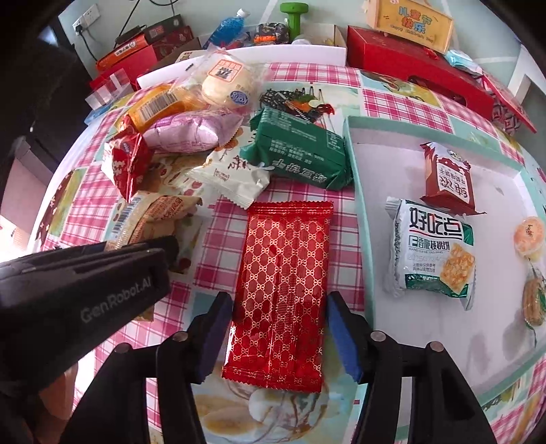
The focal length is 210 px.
Input: hey which is further back, the white-green packet at (433, 249) or the pale green tray at (355, 164)
Answer in a sentence.
Output: As for the white-green packet at (433, 249) and the pale green tray at (355, 164), the farther away is the pale green tray.
Input: I need the width of the red patterned packet at (283, 290). Answer in a sentence.
Output: Edge to edge, the red patterned packet at (283, 290) spans 54 millimeters.
Input: Estimate the true distance between the red patterned packet at (283, 290) and the dark red packet at (448, 178). Answer in a sentence.
Output: The distance separating the red patterned packet at (283, 290) and the dark red packet at (448, 178) is roughly 156 millimeters.
